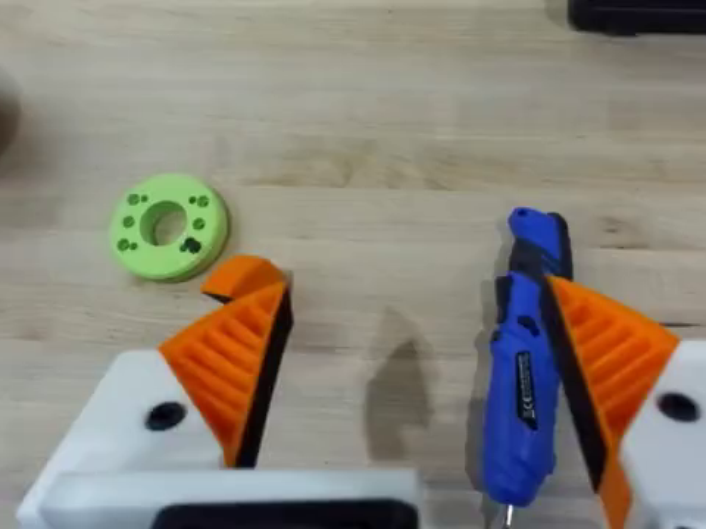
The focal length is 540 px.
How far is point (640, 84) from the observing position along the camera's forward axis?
1.421ft

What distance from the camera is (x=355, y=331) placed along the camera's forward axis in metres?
0.41

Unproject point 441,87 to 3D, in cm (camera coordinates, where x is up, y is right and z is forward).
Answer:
(15.4, 7.8, 46.0)

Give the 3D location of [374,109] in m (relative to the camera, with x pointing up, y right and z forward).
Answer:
(0.134, 0.019, 0.464)

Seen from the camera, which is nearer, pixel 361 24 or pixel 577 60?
pixel 577 60

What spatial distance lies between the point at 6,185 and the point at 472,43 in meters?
0.42

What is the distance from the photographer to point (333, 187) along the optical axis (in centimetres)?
45.0

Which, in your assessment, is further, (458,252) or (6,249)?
(6,249)

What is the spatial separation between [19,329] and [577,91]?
0.50m

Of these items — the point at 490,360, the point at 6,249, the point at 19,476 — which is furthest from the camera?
the point at 6,249

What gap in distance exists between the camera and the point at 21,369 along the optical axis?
44.7 centimetres

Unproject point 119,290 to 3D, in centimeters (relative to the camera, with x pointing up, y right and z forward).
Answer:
(-2.0, -18.5, 45.3)

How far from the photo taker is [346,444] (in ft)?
1.29

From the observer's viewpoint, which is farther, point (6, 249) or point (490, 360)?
point (6, 249)

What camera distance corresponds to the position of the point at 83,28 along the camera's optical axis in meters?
0.53

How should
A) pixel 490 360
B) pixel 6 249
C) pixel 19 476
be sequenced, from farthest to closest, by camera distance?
pixel 6 249, pixel 19 476, pixel 490 360

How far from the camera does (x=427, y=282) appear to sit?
0.42 m

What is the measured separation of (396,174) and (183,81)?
0.708 feet

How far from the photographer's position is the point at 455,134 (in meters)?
0.45

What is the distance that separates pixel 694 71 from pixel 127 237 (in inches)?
19.20

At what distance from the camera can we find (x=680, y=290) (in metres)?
0.38

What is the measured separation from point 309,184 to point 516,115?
18.5 centimetres

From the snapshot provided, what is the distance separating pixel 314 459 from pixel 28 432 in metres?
0.22
